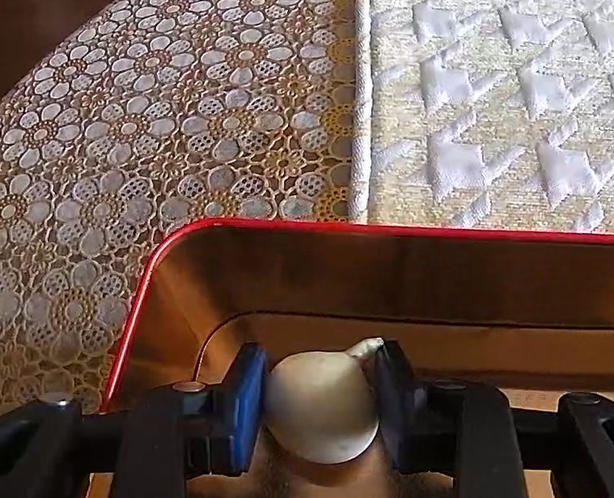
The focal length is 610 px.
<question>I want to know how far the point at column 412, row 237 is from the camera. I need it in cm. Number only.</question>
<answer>13.8</answer>
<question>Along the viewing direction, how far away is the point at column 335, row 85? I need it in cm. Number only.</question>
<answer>26.1</answer>
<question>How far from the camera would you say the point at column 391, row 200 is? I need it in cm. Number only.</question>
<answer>21.9</answer>
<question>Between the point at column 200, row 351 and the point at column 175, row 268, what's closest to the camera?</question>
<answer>point at column 175, row 268</answer>
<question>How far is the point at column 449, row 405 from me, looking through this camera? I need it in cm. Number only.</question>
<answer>10.1</answer>
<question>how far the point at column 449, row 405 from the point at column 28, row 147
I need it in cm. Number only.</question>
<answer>24.1</answer>
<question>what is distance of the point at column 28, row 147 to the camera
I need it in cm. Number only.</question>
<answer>26.7</answer>
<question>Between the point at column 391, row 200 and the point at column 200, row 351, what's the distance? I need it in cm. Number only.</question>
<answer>9.0</answer>
